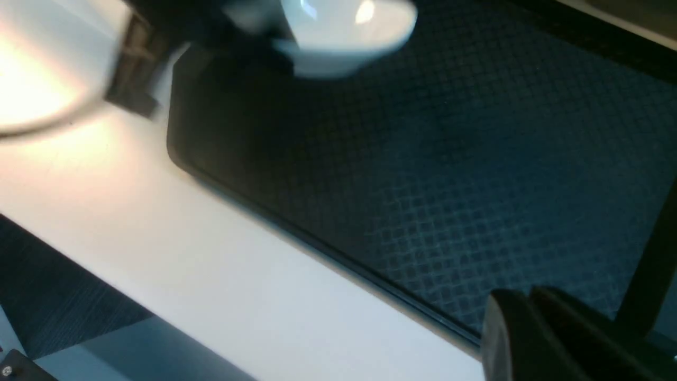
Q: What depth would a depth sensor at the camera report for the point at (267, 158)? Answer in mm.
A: 409mm.
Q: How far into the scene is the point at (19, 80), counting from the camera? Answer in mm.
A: 437mm.
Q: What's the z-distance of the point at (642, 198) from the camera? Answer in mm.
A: 391mm.
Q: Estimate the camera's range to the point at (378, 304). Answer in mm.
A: 367mm.
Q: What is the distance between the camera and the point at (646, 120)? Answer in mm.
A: 414mm.
